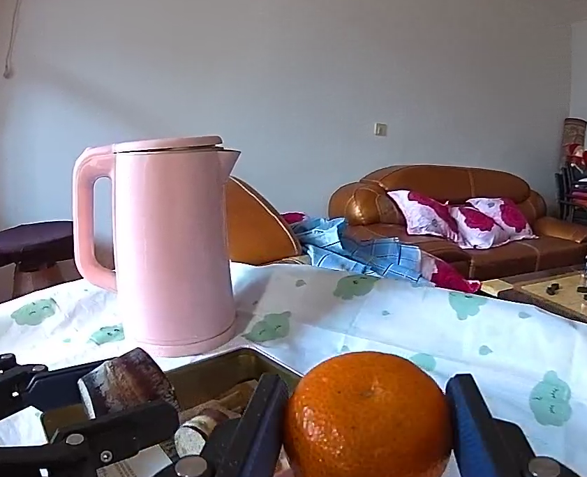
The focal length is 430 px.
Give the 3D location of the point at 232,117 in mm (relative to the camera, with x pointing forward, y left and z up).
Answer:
(2577, 390, 748)

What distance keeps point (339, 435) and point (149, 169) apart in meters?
0.373

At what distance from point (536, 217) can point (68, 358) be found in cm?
363.9

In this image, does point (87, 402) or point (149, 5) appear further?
point (149, 5)

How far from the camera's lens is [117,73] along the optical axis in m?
2.246

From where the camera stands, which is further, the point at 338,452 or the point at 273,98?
the point at 273,98

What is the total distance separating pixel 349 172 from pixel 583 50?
327.9 cm

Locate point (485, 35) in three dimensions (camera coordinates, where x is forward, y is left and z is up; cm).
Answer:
(325.0, -162.7, 187.0)

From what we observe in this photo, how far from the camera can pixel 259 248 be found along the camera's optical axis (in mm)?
1404

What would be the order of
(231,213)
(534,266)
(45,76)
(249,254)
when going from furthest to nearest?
(534,266) → (45,76) → (231,213) → (249,254)

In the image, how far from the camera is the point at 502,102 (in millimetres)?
3455

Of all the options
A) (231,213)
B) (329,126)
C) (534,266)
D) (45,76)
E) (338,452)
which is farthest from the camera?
(329,126)

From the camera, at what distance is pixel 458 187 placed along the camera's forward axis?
9.899 ft

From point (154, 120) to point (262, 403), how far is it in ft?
8.375

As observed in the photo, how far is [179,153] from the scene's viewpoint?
0.411 m

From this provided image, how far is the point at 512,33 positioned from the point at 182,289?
13.687 ft

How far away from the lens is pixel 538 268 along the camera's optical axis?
2.509 metres

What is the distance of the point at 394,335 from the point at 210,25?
2.509 metres

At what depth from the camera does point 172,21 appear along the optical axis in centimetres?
230.7

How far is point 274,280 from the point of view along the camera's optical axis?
1.809 feet

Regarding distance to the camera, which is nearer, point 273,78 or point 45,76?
point 45,76

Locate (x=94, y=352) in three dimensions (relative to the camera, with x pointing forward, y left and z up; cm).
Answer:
(44.0, 23.1, -12.3)

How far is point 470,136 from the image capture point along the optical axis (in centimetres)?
336.1
